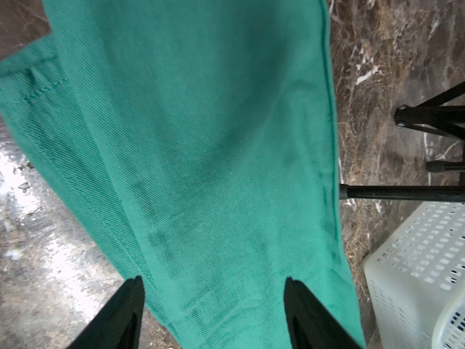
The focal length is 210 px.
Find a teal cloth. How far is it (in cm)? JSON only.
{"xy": [166, 108], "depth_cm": 15.4}
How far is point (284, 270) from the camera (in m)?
0.226
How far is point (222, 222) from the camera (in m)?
0.185
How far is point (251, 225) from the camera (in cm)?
19.7
